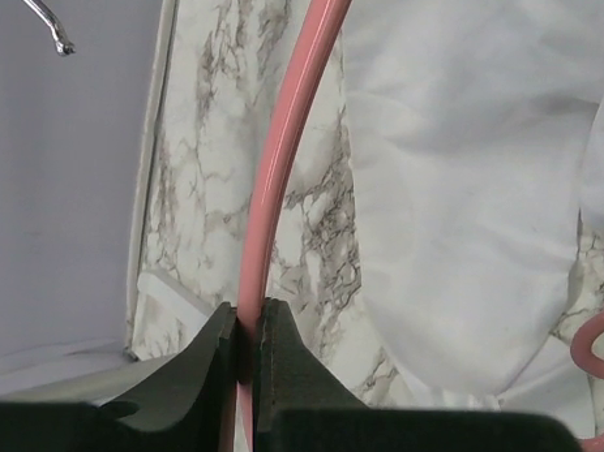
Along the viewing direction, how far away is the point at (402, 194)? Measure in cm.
It's 38.8 centimetres away.
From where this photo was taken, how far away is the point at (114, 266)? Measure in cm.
That's 70.2 centimetres.
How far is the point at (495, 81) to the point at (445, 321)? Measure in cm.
approx 16.3 centimetres
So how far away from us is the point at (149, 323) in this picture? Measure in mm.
It's 673 millimetres away.
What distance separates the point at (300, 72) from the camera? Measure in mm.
The point at (300, 72) sits about 100 millimetres away.
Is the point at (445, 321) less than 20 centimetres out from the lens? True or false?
false
